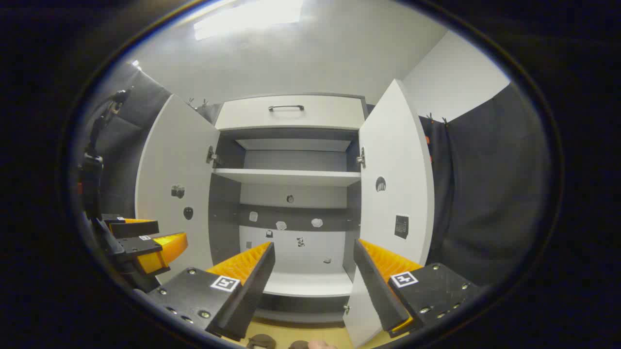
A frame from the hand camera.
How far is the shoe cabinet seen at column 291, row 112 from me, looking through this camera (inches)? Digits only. 18.1
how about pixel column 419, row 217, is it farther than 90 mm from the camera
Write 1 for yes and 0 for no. 1
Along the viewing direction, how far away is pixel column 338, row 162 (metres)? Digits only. 0.726
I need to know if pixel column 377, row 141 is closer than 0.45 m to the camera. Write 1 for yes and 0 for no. 1
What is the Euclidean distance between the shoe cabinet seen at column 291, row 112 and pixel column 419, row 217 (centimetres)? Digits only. 46.7
